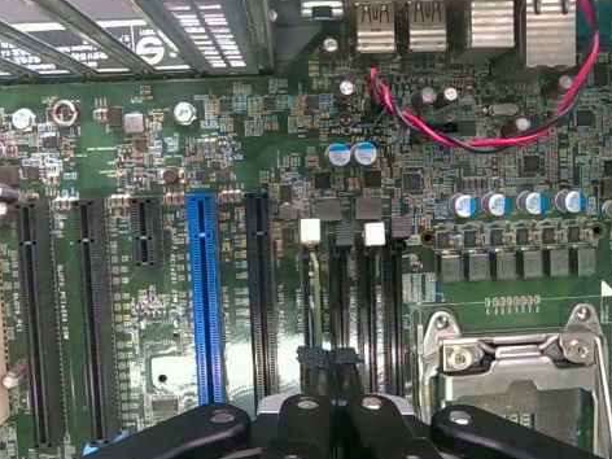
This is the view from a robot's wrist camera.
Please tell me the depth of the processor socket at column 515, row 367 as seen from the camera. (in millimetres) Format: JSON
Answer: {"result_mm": 194}
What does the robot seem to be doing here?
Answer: Handling a memory module at its slot
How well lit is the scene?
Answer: Brightly and fairly evenly lit
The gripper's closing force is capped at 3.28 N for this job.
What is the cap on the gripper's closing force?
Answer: The gripper's closing force is capped at 3.28 N.
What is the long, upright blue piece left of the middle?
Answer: An expansion card slot
